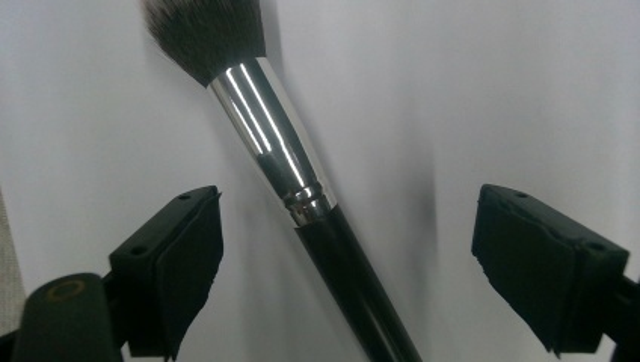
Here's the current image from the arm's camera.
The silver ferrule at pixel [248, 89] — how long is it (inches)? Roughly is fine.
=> 2 in
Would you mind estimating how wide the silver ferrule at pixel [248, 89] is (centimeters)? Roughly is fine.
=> 2 cm
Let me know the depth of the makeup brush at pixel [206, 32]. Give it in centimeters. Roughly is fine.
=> 9 cm
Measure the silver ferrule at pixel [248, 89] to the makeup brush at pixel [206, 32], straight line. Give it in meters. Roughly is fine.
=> 0.02 m
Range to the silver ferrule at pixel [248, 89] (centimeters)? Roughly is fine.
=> 10 cm
